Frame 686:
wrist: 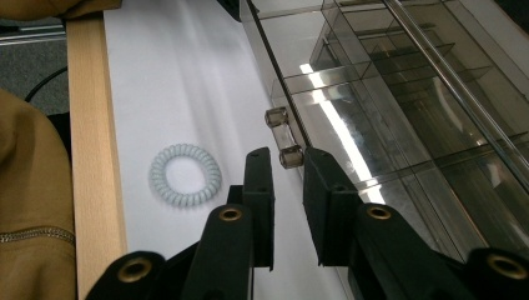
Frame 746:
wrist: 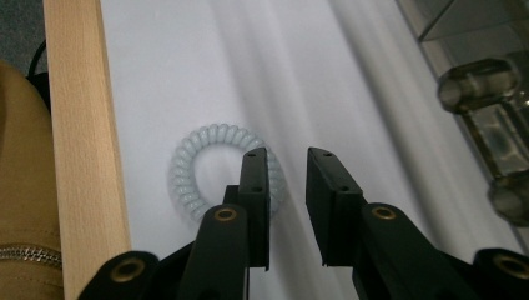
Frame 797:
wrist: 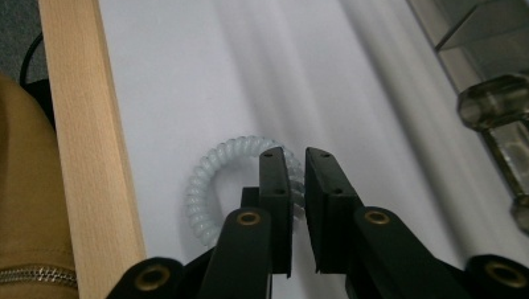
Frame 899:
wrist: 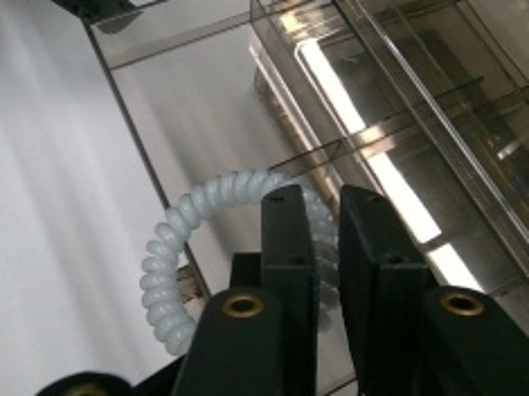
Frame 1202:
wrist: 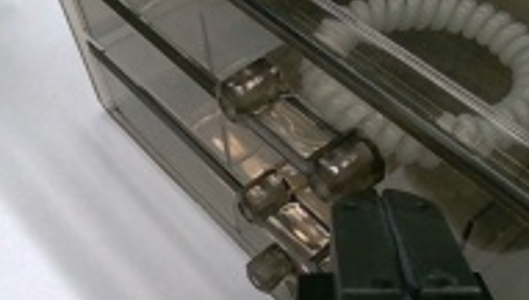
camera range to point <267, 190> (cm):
13
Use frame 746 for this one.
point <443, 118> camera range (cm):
15
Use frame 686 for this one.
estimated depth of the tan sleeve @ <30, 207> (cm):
22
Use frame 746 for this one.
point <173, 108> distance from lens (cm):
14
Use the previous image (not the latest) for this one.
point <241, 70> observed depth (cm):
28
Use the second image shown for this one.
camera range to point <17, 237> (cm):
14
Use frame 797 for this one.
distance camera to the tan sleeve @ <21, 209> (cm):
16
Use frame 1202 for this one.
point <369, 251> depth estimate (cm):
8
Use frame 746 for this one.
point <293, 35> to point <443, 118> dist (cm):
10
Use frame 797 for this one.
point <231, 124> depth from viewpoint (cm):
14
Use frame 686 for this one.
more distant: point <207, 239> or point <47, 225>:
point <47, 225>
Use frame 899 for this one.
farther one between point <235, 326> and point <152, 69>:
point <152, 69>
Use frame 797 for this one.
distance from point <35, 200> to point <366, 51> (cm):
21
